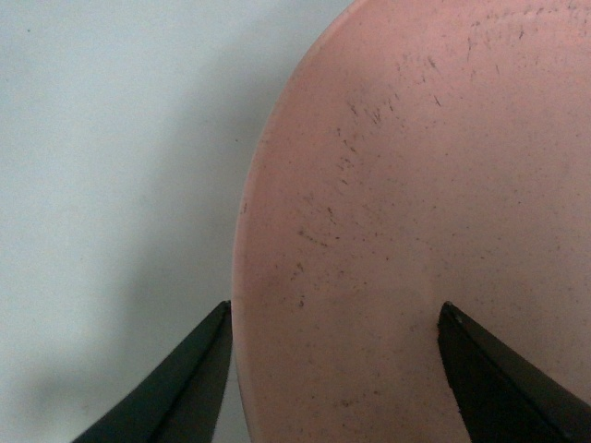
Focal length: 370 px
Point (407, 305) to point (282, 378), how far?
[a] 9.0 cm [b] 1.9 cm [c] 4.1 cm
[c]
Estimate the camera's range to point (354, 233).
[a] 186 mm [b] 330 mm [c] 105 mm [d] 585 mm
[c]
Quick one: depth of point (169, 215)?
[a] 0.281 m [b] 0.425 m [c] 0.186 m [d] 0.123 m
[d]
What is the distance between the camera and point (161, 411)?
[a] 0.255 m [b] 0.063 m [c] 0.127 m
[b]
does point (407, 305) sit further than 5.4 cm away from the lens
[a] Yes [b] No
[a]
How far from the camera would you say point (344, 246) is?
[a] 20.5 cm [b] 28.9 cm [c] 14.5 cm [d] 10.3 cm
[d]
